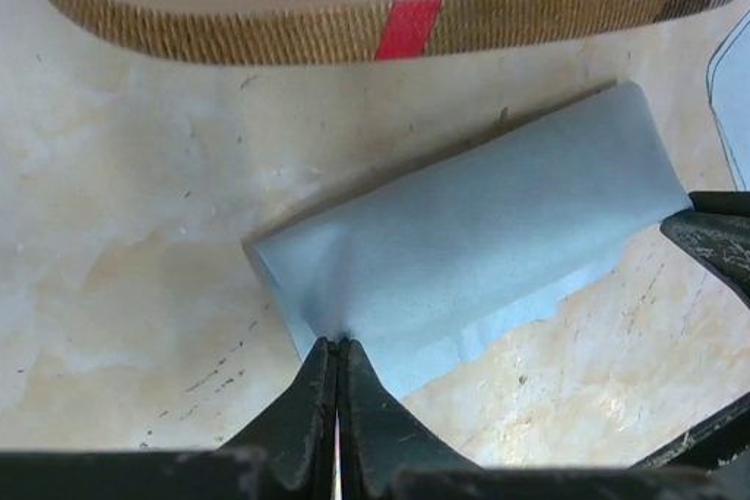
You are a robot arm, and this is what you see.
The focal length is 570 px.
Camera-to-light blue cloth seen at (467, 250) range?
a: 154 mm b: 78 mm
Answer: a
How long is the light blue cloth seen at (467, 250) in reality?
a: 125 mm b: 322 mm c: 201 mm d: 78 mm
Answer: a
